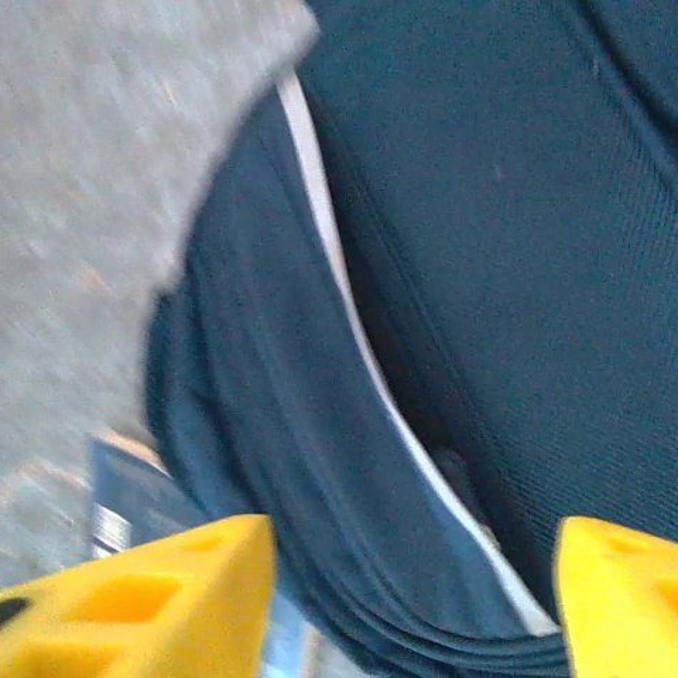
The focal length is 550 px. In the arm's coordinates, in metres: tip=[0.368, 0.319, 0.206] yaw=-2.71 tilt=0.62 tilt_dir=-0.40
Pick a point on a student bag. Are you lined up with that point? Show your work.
Student bag: pixel (552, 284)
Going straight down, the gripper lands at: (548, 438)
Offset right in the image ≈ 0.001 m
Offset up in the image ≈ 0.051 m
Image right, in the arm's axes = (cos(yaw), sin(yaw)) = (cos(-2.71), sin(-2.71)) = (-0.908, -0.418)
Image up, in the arm's axes = (-sin(yaw), cos(yaw)) = (0.418, -0.908)
Move = offset right · image right + offset up · image up = 0.001 · (-0.908, -0.418) + 0.051 · (0.418, -0.908) = (0.020, -0.047) m
New position = tip + move = (0.368, 0.319) + (0.020, -0.047) = (0.388, 0.272) m
Length of the move = √(0.020² + (-0.047)²) = 0.051 m
Lined up (within 0.02 m)? 0.051 ≥ 0.02, so no
